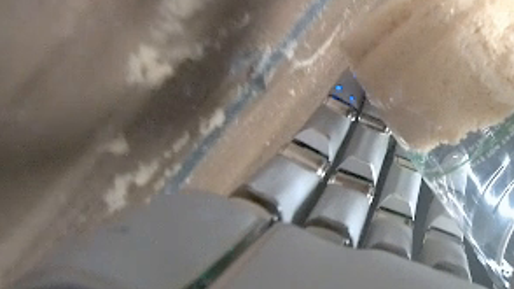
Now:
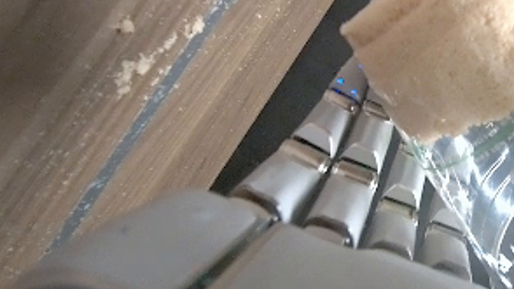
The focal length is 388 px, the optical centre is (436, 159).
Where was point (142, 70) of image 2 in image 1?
[142, 180]
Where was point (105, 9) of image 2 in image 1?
[87, 135]
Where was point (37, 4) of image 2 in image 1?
out of view
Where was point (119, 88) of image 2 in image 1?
[110, 205]
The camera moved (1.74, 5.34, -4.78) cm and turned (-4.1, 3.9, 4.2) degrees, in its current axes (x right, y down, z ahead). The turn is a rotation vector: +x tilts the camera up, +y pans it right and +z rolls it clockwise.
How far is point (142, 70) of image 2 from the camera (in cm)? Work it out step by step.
Same point in image 1: (142, 180)
Lens distortion: small, but non-square pixels can throw off triangulation
Depth by eye ≈ 22.5 cm
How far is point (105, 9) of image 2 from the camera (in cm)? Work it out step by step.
Same point in image 1: (87, 135)
Lens distortion: small, but non-square pixels can throw off triangulation
Depth by eye ≈ 17.2 cm
